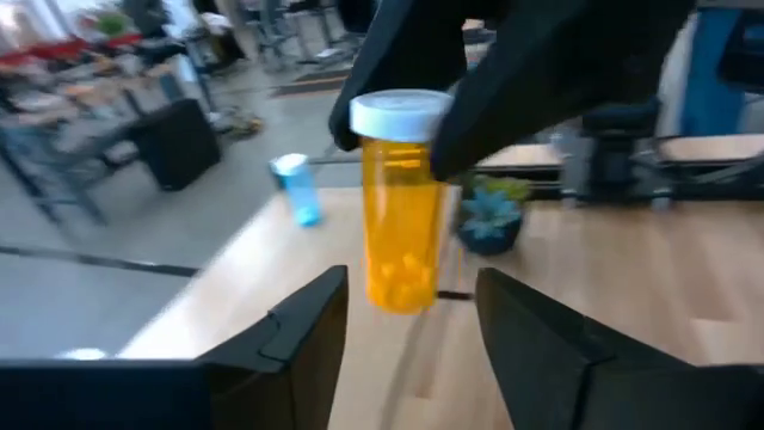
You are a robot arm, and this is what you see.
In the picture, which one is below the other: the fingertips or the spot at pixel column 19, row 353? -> The spot at pixel column 19, row 353
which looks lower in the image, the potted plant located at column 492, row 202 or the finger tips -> The finger tips
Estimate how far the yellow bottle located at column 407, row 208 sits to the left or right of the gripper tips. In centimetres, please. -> 0.3cm to the left
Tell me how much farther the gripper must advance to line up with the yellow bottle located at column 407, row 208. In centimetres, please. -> Approx. 1.5cm
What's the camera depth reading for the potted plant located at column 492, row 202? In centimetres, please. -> Approx. 42.6cm
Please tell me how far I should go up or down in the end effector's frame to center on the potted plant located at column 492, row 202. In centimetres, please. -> 7.3cm down
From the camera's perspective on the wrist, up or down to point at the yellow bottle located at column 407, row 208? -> Up
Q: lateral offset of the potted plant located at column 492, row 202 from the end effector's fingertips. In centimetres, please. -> 10.7cm to the right
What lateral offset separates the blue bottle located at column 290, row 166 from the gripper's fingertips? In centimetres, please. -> 9.2cm to the left
